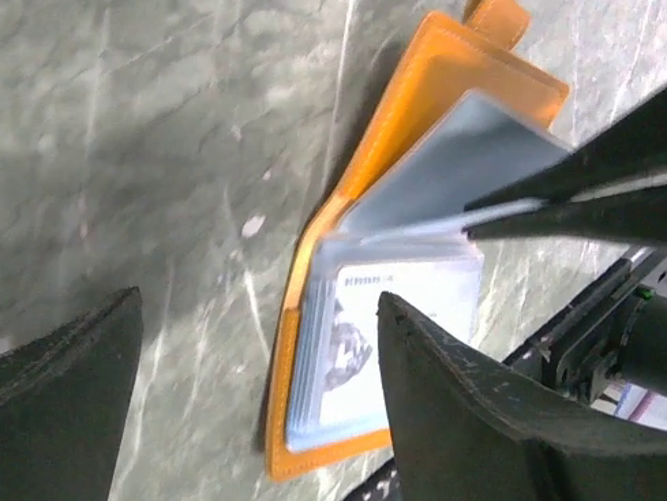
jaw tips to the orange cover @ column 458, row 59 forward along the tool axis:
0.067 m
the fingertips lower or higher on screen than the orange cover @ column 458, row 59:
lower
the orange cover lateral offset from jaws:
right by 0.057 m
